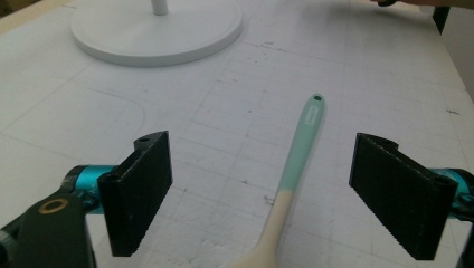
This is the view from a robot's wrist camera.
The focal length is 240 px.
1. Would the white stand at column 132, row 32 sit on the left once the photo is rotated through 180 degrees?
No.
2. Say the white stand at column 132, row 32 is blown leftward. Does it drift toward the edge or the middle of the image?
The edge.
